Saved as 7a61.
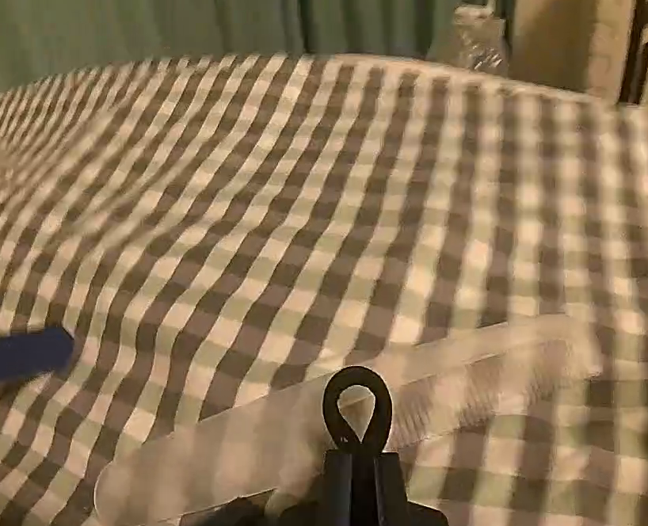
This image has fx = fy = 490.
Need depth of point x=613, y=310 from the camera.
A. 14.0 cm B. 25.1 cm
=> A
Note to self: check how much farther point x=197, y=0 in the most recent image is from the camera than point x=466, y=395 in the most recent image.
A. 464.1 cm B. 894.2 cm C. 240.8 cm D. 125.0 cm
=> D
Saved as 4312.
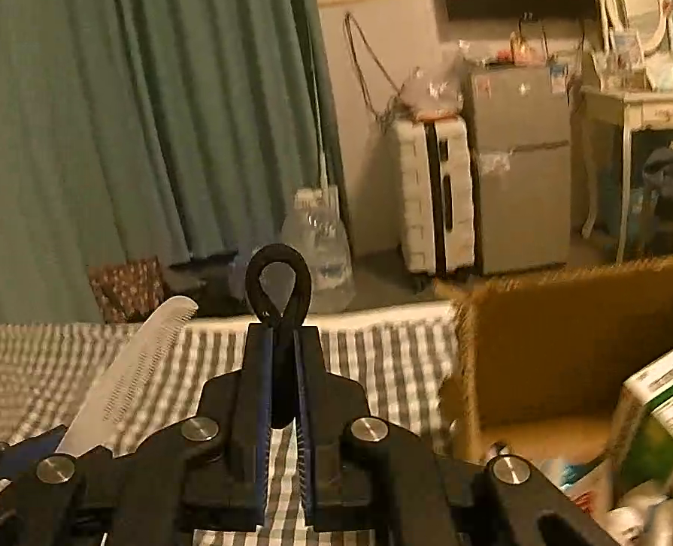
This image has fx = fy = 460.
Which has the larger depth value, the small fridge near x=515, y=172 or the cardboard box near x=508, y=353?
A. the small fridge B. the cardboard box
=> A
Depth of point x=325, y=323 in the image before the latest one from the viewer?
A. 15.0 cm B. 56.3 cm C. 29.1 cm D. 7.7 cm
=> A
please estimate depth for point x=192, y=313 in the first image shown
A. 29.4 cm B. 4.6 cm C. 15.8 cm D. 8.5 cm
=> C
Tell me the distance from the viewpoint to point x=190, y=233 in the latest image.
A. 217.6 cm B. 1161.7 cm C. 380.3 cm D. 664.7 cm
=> A
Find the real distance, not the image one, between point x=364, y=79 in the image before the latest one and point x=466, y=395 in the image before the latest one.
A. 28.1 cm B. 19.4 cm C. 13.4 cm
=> B
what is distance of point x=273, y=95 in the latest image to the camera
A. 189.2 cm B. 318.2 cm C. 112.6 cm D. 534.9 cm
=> A
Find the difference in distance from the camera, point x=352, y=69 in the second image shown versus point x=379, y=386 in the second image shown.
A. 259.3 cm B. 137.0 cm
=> B
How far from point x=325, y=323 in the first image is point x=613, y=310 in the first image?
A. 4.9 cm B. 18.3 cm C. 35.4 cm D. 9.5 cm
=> D
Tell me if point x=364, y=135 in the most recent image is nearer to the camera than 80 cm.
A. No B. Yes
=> A
